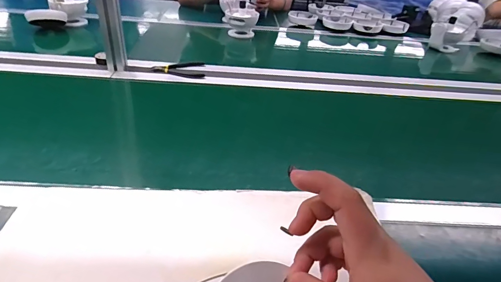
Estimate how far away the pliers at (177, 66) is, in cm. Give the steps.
Edges: (154, 66), (201, 66)
True size across the line of sight ~ 12.3 cm
Apparent size = 201 - 154 = 47 px
Focal length ~ 340 px
Depth = focal length * true size / apparent size = 340 * 12.3 / 47 = 89.0 cm
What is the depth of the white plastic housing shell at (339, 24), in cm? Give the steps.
Edges: (322, 22), (352, 24)
True size across the line of sight ~ 12.4 cm
Apparent size = sqrt((352 - 322)**2 + (24 - 22)**2) = 30 px
Depth = focal length * true size / apparent size = 340 * 12.4 / 30 = 140.5 cm
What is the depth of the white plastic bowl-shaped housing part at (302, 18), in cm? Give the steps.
Edges: (287, 16), (317, 20)
True size across the line of sight ~ 12.4 cm
Apparent size = sqrt((317 - 287)**2 + (20 - 16)**2) = 30 px
Depth = focal length * true size / apparent size = 340 * 12.4 / 30 = 140.5 cm
